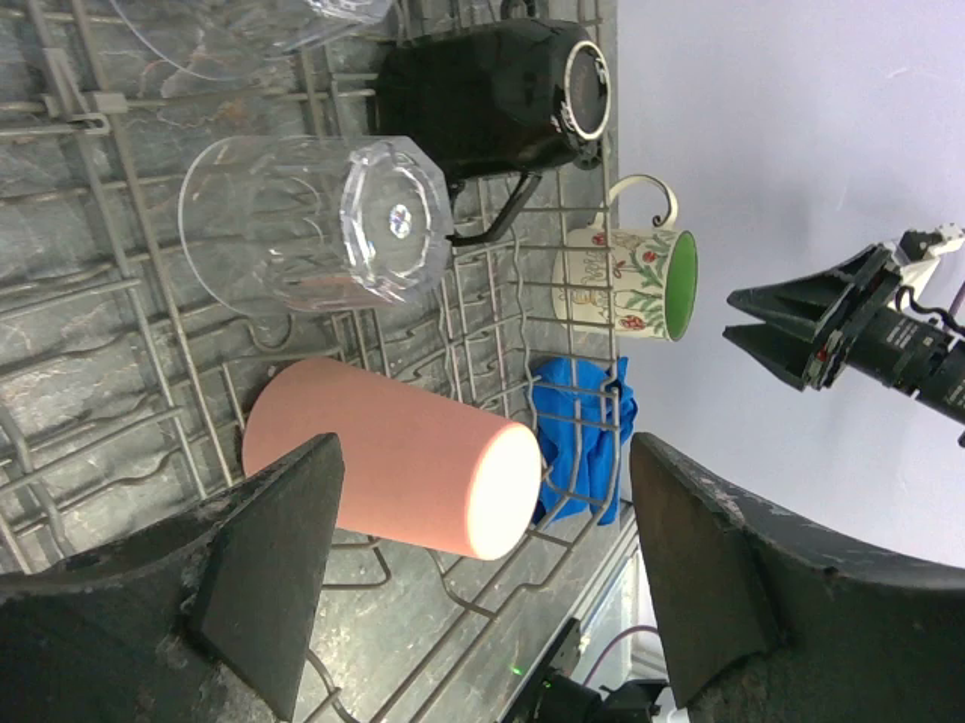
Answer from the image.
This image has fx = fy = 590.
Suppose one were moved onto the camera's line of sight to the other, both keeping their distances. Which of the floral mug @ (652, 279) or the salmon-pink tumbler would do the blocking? the salmon-pink tumbler
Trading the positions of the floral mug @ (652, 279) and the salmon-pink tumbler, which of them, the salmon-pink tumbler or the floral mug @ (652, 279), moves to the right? the salmon-pink tumbler
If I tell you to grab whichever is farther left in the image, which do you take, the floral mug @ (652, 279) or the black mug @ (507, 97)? the black mug
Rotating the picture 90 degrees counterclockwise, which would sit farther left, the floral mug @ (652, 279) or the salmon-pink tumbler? the floral mug
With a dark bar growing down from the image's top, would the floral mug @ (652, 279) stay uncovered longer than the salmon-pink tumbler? no
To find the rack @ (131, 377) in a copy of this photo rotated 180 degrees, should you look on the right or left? right
